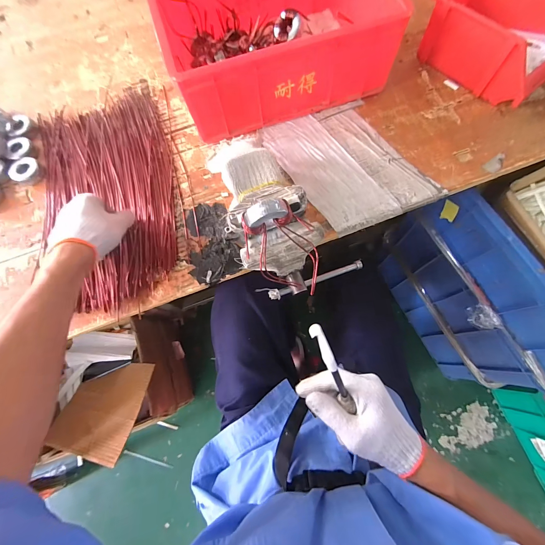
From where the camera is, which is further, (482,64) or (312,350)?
(312,350)

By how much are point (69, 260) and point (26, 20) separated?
2.559ft

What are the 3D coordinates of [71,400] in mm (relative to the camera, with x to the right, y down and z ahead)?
(-609, 384, 878)

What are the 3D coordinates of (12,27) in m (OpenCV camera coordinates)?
(-0.630, -0.597, 0.657)

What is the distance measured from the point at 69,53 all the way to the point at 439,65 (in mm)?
830

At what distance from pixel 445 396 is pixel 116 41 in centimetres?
147.7

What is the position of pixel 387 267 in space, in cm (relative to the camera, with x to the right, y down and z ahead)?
(45.6, -2.2, 108.2)

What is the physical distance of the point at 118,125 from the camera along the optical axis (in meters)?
0.548

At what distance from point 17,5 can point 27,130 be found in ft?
1.466

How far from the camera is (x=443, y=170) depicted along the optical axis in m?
0.491

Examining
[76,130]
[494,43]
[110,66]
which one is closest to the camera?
[494,43]

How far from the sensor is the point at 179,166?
526 millimetres

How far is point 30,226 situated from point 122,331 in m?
0.491

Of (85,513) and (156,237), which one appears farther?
(85,513)

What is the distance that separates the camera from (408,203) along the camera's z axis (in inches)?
18.75

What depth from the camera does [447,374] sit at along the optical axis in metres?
1.075

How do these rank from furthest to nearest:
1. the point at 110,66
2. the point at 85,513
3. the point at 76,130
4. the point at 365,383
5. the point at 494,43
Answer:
the point at 85,513 > the point at 110,66 > the point at 76,130 > the point at 494,43 > the point at 365,383

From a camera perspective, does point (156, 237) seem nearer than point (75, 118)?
Yes

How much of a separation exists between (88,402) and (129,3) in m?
1.092

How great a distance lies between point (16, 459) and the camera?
0.254 m

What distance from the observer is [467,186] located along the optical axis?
48.2 centimetres

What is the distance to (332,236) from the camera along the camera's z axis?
47.2cm

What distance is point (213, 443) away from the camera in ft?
1.703
